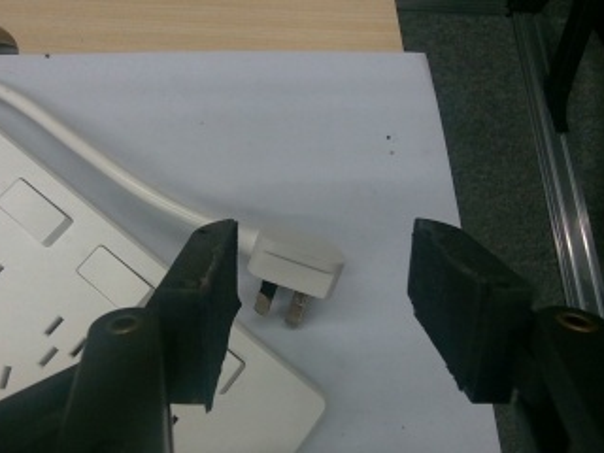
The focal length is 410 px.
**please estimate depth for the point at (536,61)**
about 971 mm

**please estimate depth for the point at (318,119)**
about 207 mm

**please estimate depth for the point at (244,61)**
about 211 mm

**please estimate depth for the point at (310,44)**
about 245 mm

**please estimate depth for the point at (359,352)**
about 182 mm

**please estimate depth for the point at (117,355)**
about 61 mm

